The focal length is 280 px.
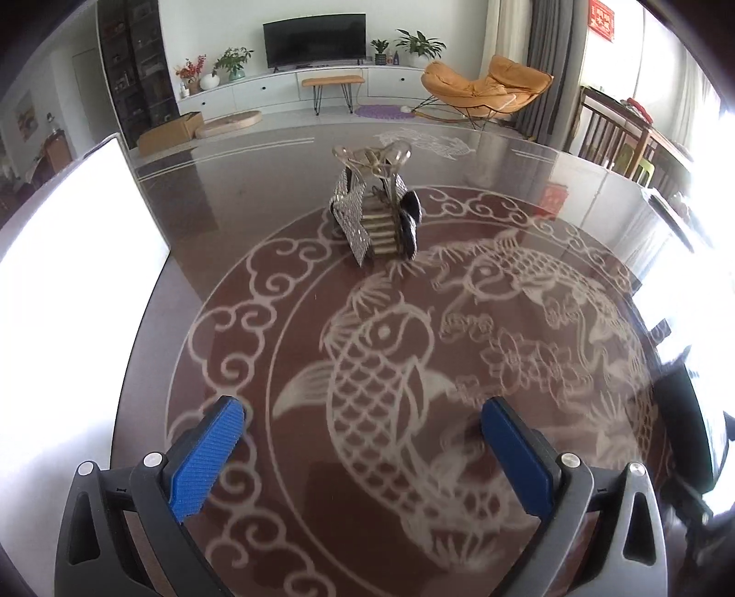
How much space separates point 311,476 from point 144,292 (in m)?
0.15

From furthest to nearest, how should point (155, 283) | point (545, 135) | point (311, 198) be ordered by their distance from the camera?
point (545, 135)
point (311, 198)
point (155, 283)

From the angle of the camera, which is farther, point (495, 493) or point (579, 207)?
point (579, 207)

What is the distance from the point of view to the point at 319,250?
0.17 meters

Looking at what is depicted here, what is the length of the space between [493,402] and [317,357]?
7.9cm

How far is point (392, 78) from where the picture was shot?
1.68 metres

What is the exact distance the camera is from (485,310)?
143 millimetres

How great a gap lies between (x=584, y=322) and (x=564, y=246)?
75mm

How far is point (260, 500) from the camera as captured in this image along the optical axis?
0.300 ft

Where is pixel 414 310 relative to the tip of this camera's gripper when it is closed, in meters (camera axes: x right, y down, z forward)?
(0.028, -0.039, 0.012)

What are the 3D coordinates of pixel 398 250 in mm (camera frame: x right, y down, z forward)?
(22, -39, 158)

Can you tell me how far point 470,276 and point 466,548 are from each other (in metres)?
0.14

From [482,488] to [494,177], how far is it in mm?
265

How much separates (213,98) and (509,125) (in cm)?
262.4

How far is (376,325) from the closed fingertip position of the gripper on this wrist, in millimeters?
33

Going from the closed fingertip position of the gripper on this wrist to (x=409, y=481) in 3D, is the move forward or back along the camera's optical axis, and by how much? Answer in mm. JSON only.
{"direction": "back", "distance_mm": 33}

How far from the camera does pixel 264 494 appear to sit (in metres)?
0.09

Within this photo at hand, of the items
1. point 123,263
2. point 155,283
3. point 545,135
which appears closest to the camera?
point 123,263

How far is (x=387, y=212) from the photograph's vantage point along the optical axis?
15.3 cm

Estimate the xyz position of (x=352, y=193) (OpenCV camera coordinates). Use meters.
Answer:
(-0.005, -0.070, 0.146)

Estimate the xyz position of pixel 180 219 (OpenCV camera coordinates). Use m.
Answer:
(-0.157, -0.086, 0.198)

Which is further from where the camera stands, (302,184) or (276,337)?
(302,184)

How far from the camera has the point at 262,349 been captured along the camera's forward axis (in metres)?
0.13

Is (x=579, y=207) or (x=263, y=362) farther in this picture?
(x=579, y=207)

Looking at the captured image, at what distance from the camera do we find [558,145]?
1.52 m

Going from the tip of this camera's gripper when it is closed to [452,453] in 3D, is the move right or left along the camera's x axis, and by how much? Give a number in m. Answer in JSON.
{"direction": "right", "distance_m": 0.038}

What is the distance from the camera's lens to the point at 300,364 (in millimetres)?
126
